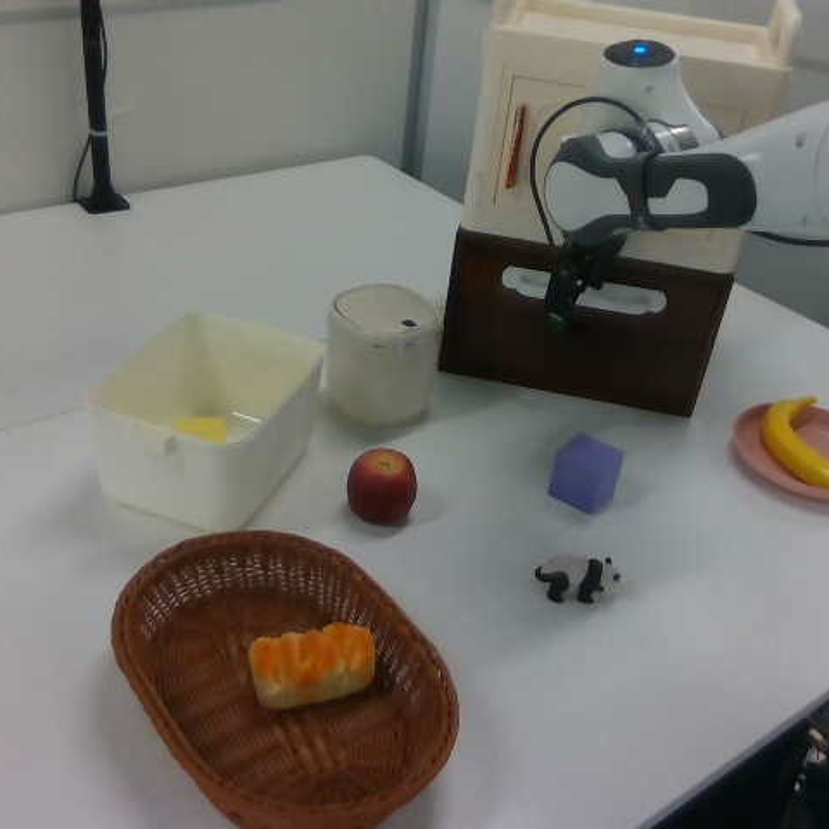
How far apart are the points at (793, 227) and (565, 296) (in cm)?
38.7
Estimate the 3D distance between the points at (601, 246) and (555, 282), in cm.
6.5
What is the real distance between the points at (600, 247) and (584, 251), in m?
0.02
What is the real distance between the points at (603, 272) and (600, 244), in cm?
12.8
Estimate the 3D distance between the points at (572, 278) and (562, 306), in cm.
3.9
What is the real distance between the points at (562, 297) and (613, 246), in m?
0.08
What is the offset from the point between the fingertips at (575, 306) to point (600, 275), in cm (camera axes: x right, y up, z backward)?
3.1, 3.9, -0.5
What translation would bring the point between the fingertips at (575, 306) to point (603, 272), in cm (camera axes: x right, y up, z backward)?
3.4, 4.2, 0.2
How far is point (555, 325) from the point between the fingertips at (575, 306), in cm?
5.6
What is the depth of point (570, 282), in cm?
117.6
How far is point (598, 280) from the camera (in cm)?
130.4
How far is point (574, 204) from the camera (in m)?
0.98
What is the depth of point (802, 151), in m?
0.79
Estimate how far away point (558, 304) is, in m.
1.21
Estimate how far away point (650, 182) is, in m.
0.89
